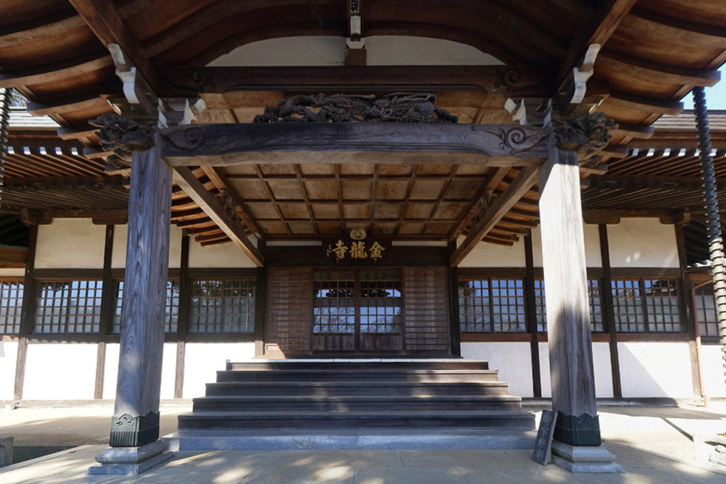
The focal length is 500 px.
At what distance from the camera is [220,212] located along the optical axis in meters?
6.86

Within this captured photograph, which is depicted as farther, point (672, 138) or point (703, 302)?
point (703, 302)

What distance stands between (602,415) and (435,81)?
6.41m

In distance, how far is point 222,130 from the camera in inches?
193

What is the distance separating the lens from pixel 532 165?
5.12 m

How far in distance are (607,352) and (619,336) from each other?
380 mm

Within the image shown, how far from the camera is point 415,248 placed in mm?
9984

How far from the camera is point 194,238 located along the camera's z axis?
1031cm

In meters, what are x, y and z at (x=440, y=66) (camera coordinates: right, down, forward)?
(0.80, -1.80, 5.14)

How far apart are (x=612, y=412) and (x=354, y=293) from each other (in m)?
5.04

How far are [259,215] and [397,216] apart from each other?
2.38m

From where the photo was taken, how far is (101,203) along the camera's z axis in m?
9.38

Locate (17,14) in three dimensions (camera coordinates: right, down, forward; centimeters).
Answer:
(-282, -185, 410)

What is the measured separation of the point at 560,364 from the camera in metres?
4.52

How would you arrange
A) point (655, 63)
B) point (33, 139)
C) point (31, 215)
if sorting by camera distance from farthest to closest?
1. point (31, 215)
2. point (33, 139)
3. point (655, 63)

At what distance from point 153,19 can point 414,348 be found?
7108mm

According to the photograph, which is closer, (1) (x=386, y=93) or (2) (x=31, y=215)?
(1) (x=386, y=93)

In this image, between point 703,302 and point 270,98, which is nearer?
point 270,98

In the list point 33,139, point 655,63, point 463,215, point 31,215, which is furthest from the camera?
point 31,215

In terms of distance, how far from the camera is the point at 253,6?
485 cm

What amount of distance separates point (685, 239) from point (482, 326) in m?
4.75

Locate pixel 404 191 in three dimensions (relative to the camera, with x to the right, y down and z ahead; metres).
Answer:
(0.61, -0.75, 7.45)

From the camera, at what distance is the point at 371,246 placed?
988cm
